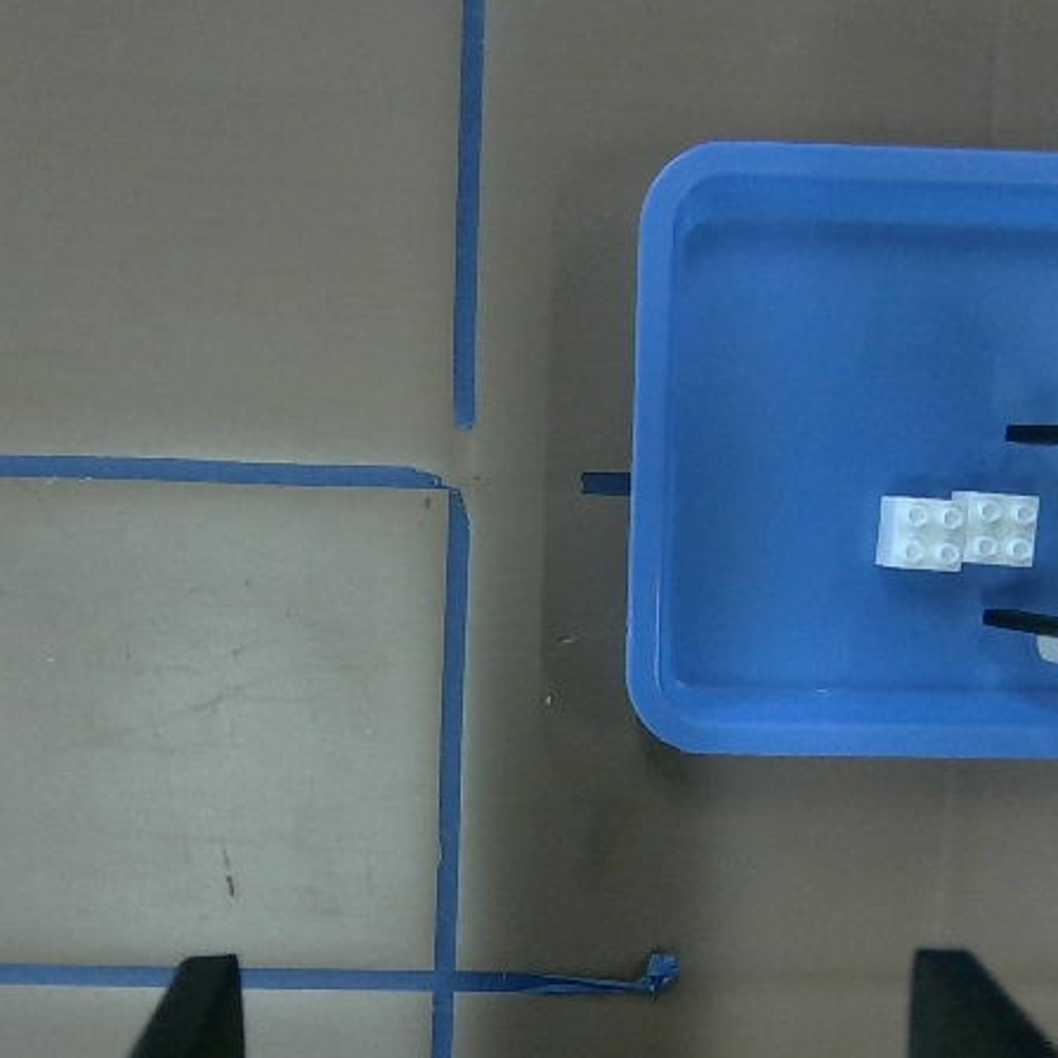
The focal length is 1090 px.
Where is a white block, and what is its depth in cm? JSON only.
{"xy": [919, 530], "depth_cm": 49.4}
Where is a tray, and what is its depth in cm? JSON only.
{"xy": [856, 308], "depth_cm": 50.4}
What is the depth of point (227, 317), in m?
0.497
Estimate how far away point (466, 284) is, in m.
0.499
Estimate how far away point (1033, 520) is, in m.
0.492
